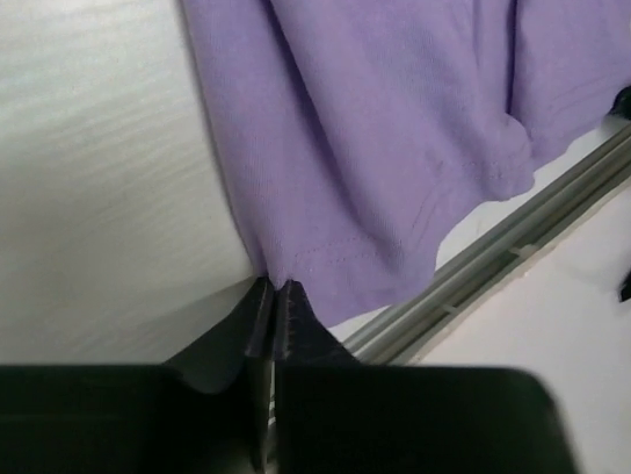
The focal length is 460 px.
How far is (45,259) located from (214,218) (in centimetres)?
4.5

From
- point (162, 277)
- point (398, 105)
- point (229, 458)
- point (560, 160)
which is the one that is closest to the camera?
point (229, 458)

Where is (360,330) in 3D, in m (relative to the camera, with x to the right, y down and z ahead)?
(0.018, 0.038, 0.187)

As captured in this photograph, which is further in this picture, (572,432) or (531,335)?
(572,432)

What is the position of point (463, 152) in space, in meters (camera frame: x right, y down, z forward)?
(0.057, -0.032, 0.177)

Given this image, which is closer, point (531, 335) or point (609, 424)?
point (531, 335)

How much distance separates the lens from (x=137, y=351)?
13.0 cm

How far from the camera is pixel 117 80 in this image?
104 millimetres

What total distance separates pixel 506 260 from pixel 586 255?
8.9cm

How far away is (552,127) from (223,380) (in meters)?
0.192

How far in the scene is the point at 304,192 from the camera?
14.3 centimetres

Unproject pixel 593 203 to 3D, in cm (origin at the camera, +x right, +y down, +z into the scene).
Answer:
(16.3, -1.9, 27.2)

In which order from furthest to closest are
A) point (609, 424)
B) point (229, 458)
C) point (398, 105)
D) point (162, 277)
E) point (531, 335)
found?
point (609, 424) > point (531, 335) > point (398, 105) > point (162, 277) > point (229, 458)

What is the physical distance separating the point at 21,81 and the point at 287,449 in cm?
9.9

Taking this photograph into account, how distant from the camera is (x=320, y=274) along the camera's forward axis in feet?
0.510

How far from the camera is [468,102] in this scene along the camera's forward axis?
6.54 inches

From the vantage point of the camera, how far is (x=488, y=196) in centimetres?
19.2

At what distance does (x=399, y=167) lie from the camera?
156 mm

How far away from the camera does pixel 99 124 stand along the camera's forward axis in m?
0.105

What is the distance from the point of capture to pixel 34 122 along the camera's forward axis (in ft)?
0.318

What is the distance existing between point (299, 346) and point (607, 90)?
0.224 m

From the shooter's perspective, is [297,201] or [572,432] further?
[572,432]
